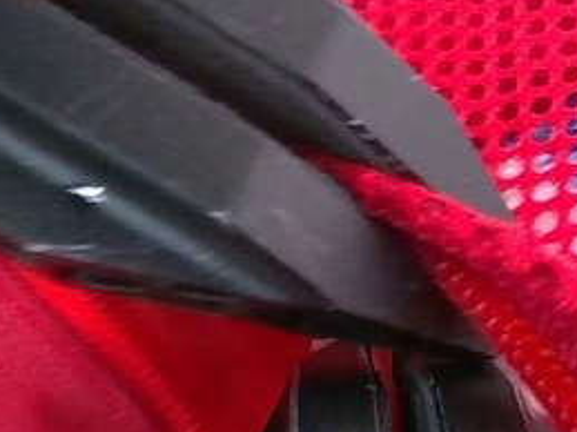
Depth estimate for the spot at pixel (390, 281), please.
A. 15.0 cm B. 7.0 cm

B

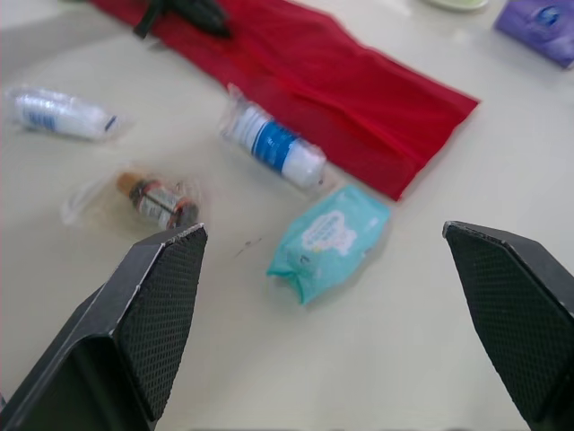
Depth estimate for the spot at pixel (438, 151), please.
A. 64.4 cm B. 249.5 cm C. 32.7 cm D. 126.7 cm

C

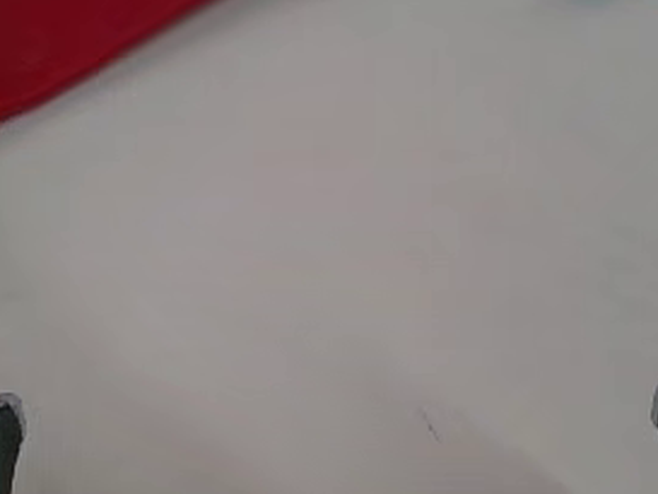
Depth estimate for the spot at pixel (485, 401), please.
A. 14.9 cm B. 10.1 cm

A

